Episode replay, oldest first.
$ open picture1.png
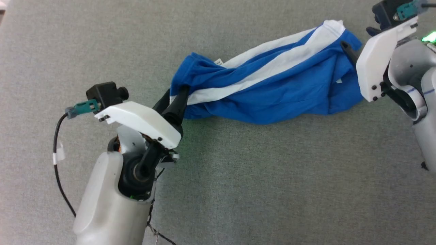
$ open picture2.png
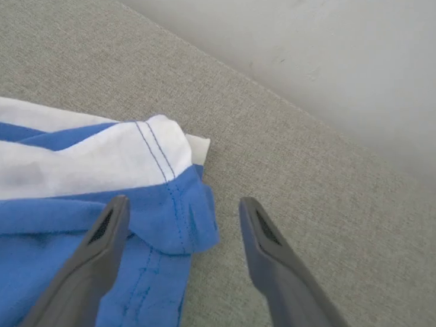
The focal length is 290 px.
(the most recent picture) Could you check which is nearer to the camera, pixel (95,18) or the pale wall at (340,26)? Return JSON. {"estimate": "pixel (95,18)"}
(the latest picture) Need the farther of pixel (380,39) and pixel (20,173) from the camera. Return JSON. {"estimate": "pixel (380,39)"}
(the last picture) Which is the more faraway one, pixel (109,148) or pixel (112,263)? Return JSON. {"estimate": "pixel (109,148)"}
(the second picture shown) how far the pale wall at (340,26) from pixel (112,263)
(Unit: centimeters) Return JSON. {"estimate_cm": 25.4}
